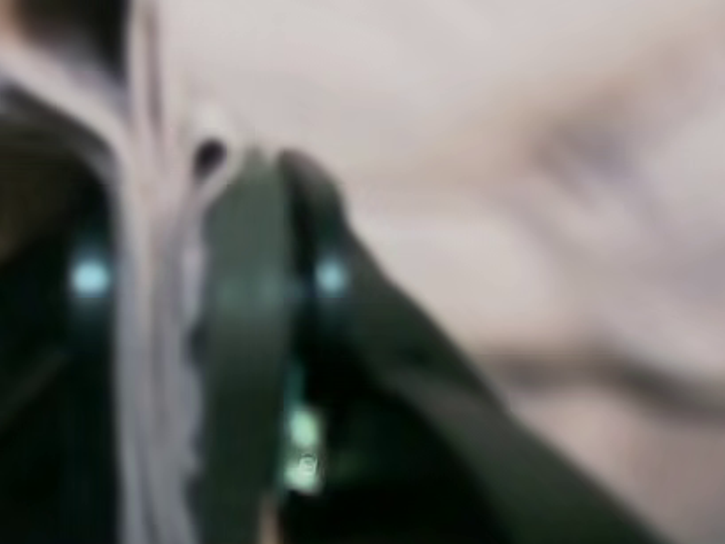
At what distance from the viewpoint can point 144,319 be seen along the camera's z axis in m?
0.09

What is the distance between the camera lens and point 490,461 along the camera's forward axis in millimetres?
75

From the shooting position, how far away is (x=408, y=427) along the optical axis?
81 mm

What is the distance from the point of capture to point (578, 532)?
6.9 cm

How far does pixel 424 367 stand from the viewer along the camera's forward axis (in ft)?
0.29
